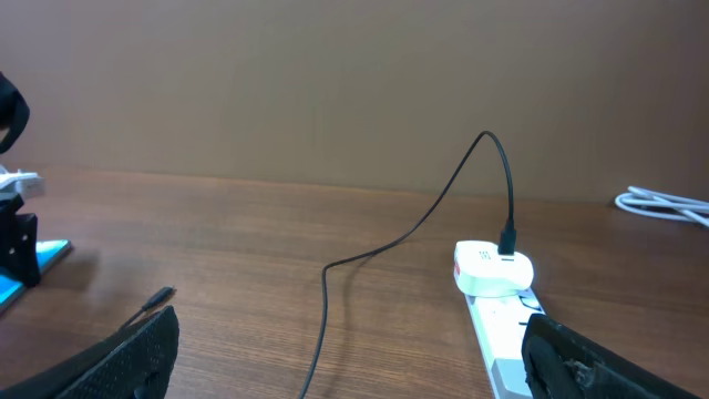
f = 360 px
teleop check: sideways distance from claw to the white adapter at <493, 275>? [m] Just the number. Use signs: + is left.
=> -0.130
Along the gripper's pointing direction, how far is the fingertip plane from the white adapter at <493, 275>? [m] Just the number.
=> 0.200
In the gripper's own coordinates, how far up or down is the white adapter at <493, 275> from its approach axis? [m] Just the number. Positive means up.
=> -0.130
